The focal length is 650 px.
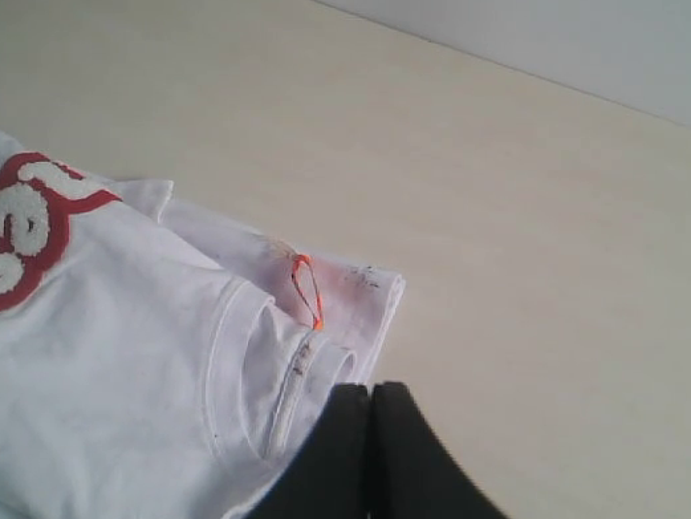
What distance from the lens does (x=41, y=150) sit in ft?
1.607

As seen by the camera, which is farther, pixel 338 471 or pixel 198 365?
pixel 198 365

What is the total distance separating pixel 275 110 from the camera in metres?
0.532

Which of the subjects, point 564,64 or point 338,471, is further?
point 564,64

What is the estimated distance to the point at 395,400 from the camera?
0.354ft

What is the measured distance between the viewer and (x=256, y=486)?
33.9cm

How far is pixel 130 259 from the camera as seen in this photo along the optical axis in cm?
39.5

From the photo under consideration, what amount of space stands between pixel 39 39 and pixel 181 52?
11.7 cm

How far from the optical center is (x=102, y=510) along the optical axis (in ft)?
1.067

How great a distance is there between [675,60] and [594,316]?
0.221 metres

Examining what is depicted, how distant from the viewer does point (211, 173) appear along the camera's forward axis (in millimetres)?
489

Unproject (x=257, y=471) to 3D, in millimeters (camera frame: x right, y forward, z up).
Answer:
(-46, 349, -112)

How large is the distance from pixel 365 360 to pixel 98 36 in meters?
0.374

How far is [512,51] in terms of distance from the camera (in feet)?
1.849

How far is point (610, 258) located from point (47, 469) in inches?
14.92

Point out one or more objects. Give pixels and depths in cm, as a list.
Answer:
- T-shirt (101, 396): 36.6 cm

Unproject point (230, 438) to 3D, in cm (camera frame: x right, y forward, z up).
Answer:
(-6.3, 36.5, -9.9)
